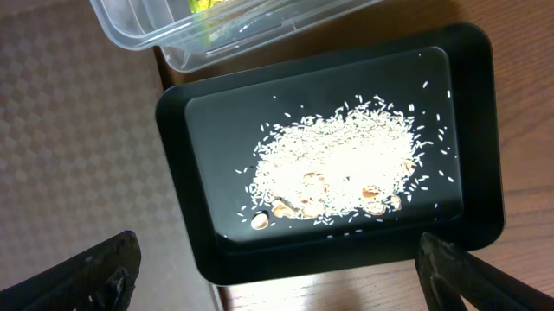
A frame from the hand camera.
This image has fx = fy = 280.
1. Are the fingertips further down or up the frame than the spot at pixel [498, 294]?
Up
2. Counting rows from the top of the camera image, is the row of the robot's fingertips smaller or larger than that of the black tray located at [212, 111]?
Larger
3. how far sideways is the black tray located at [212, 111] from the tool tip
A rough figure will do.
Left by 6 centimeters
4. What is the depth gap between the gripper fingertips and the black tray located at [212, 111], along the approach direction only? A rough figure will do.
Around 19 centimeters
